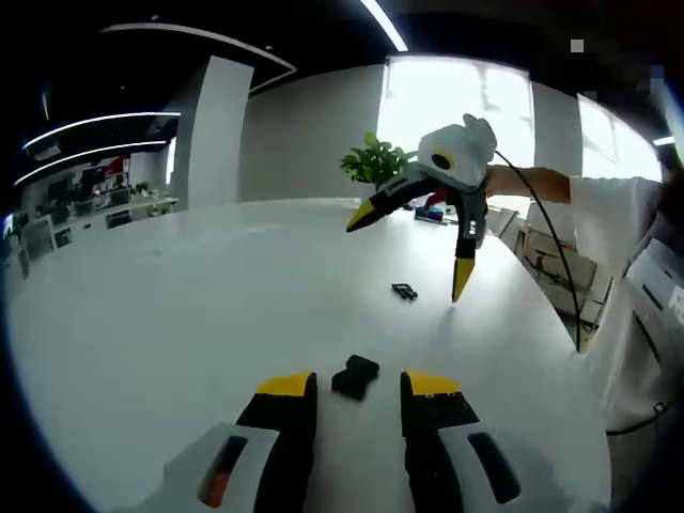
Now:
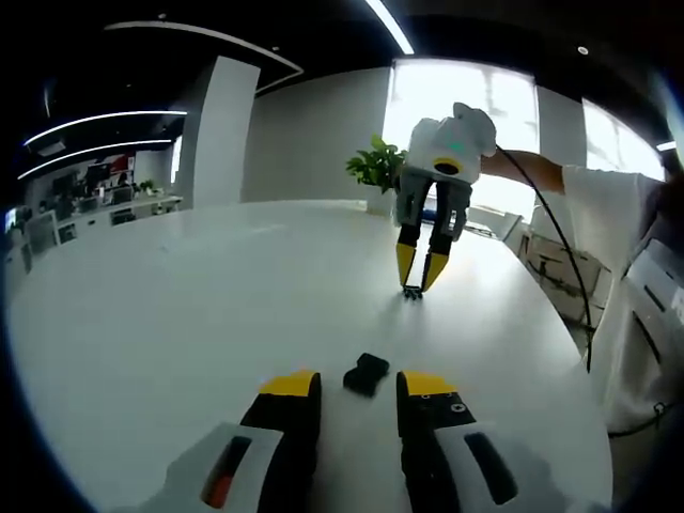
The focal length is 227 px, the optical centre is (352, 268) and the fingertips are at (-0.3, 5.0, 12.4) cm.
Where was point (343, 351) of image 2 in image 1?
[336, 352]
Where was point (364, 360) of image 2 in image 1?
[354, 362]
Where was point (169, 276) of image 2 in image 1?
[162, 278]
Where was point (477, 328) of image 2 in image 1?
[474, 325]
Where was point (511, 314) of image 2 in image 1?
[509, 310]
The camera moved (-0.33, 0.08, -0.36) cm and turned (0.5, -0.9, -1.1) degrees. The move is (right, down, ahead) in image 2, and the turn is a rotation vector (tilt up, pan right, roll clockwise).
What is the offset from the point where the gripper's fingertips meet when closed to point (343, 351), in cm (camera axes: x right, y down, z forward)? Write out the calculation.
Same point in image 1: (336, 352)
Lens distortion: small
With the camera's turn undone = (336, 352) rotated by (-0.5, 0.9, 1.1) degrees = (338, 354)
Shift in x = 338 − 343 = -5 px, too small to triangulate
Estimated depth ≈ 15.2 cm
Right of the camera ≈ -0.6 cm
Down from the camera ≈ 5.8 cm
From the fingertips = (right, down, depth) − fingertips = (-0.6, 5.8, 15.2) − (-0.3, 5.0, 12.4) = (-0.3, 0.8, 2.8) cm
Would the fingertips close on that exact spot? no
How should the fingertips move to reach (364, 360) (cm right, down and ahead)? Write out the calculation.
Same point in image 1: (354, 362)
Lens distortion: small
With the camera's turn undone = (354, 362) rotated by (-0.5, 0.9, 1.1) degrees = (356, 364)
Shift in x = 356 − 364 = -8 px, too small to triangulate
Estimated depth ≈ 13.6 cm
Right of the camera ≈ 0.8 cm
Down from the camera ≈ 5.8 cm
From the fingertips = (right, down, depth) − fingertips = (0.8, 5.8, 13.6) − (-0.3, 5.0, 12.4) = (1.1, 0.8, 1.2) cm
Would the fingertips close on that exact spot? maybe
